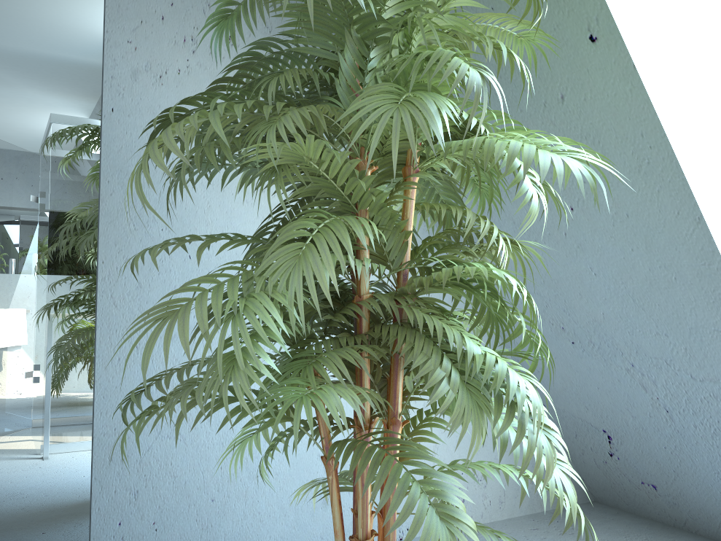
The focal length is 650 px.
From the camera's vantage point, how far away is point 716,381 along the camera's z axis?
2.06 meters

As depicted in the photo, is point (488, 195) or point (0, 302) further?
point (0, 302)

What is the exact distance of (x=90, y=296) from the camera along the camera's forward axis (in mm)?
2029

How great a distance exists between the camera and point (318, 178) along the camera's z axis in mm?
1158

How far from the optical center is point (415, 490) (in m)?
1.03

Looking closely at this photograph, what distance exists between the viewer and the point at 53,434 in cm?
196

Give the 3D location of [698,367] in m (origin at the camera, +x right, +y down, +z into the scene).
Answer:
(1.09, 0.31, 2.08)

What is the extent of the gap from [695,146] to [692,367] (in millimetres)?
761

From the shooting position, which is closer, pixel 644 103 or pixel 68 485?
pixel 644 103

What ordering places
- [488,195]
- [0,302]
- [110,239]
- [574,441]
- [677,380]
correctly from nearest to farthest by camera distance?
[488,195]
[0,302]
[110,239]
[677,380]
[574,441]

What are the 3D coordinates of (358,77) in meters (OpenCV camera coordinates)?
(0.00, -0.36, 1.22)

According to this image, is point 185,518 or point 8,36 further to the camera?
point 185,518

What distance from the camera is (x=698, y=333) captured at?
6.56 feet

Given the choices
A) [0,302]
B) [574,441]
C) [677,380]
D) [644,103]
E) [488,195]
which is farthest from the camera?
[574,441]

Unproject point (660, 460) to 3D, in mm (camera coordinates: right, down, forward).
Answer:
(1166, 737, 2515)

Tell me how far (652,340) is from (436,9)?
1559 millimetres

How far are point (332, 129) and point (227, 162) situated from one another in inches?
44.9

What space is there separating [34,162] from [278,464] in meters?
1.28

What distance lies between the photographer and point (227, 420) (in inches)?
46.7

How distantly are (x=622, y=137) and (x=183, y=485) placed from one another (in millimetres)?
1724

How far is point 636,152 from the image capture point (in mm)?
1777

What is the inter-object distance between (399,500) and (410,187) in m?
0.57

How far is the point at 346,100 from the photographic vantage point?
122 cm
